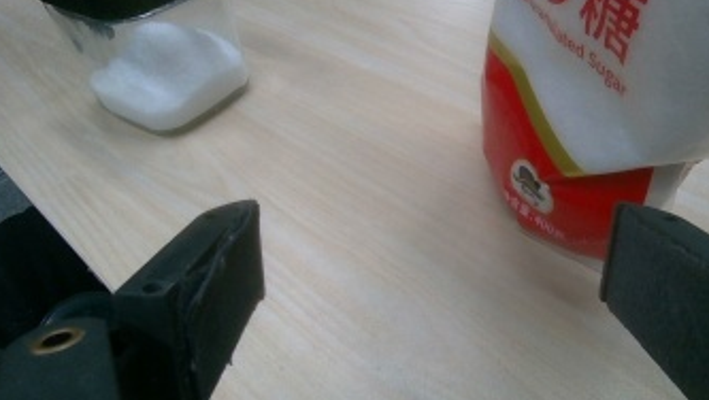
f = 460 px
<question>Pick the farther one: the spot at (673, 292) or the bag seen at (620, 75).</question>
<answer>The bag seen at (620, 75).</answer>
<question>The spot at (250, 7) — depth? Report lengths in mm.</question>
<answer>381 millimetres.</answer>
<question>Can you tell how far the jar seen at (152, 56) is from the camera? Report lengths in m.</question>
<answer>0.237 metres.</answer>
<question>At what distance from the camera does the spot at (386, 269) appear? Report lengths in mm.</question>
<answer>191 millimetres.</answer>
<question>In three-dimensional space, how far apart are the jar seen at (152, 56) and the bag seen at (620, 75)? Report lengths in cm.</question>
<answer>21.2 centimetres.</answer>
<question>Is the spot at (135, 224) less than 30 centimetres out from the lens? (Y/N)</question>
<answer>Y.</answer>
